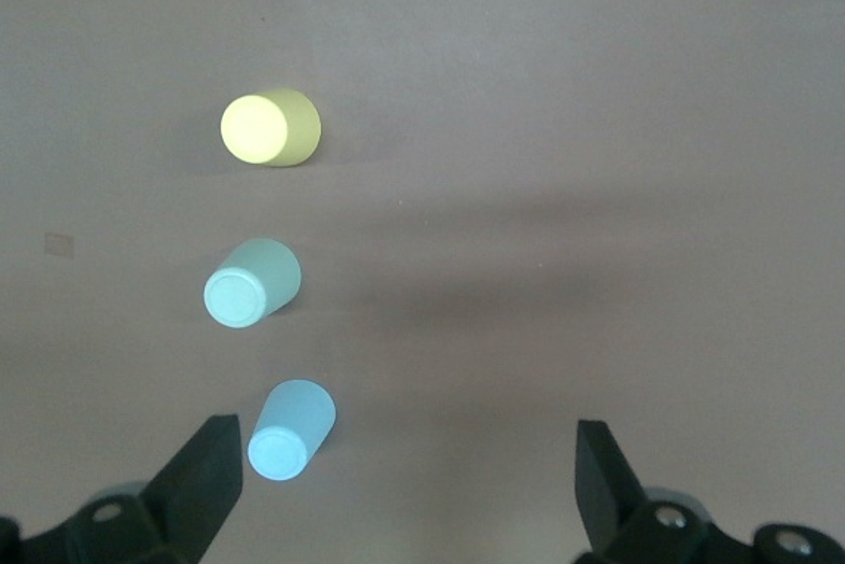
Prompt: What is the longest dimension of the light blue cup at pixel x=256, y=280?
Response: Approx. 9.7cm.

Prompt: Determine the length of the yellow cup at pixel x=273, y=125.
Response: Approx. 9.2cm.

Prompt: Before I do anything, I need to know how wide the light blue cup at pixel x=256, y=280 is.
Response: Approx. 6.4cm.

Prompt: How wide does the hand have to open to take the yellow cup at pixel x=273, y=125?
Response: Approx. 6.5cm.

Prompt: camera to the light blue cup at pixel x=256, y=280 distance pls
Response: Approx. 50.0cm.

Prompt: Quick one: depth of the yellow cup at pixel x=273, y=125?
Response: Approx. 47.4cm.

